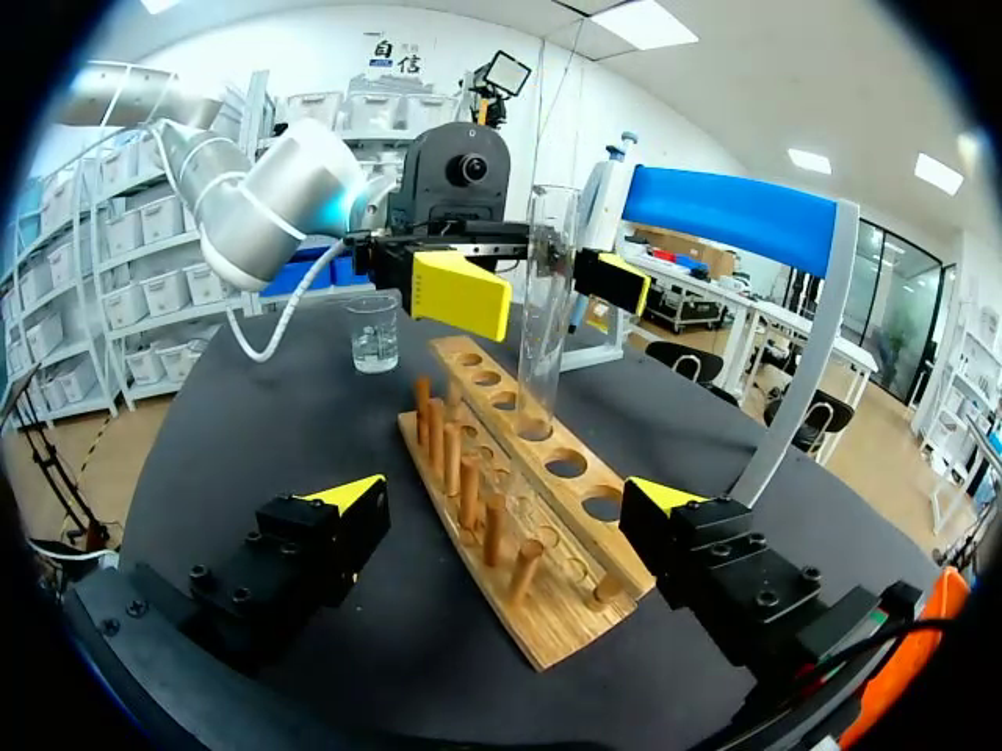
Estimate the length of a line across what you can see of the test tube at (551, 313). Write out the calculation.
Actual size ~ 2.1 cm
Endpoints: (524, 312), (569, 315)
Size in pixels = sqrt((569 - 524)**2 + (315 - 312)**2) = 45 px
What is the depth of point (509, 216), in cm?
243.6
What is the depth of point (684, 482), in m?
0.254
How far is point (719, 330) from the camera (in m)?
3.383
